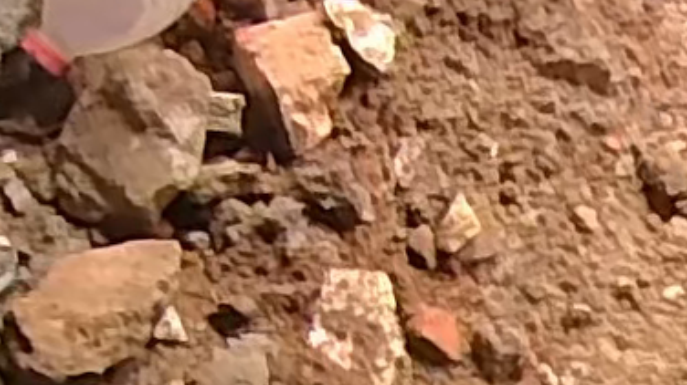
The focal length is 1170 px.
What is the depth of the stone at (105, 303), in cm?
65.0
